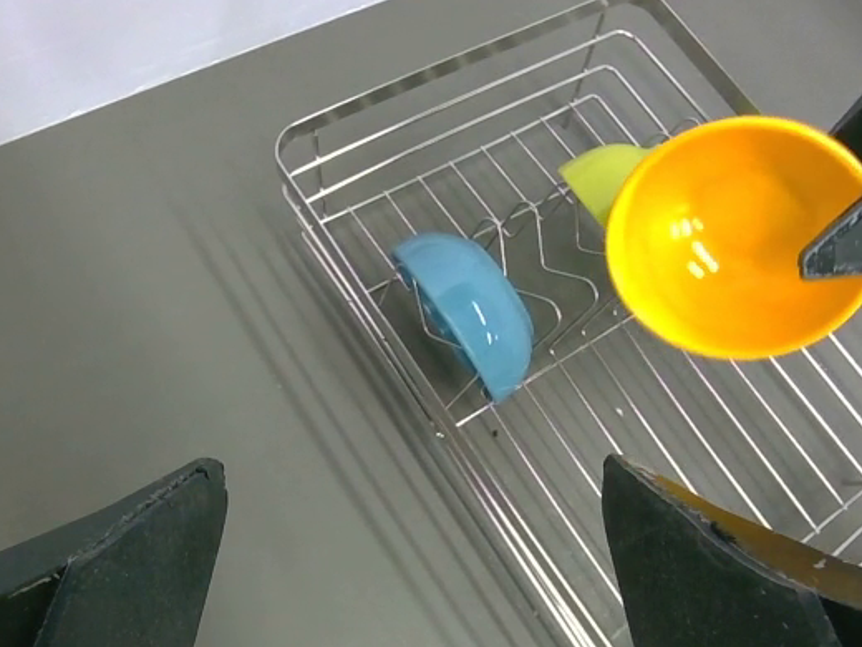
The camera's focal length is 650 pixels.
Operator: If you swept your gaze across the photo from one side edge to the other, which edge, left or right, should you start from to reach the orange bowl at 713,221 as late as possible?
1. right
2. left
Robot: 2
Operator: If this image were displayed normally, would the part of the rack at 804,442 show up on the right or left half?
1. right
2. left
Robot: 1
Operator: Would pulling the orange bowl at 713,221 to the right bring it closer to the centre of the photo?
1. yes
2. no
Robot: 2
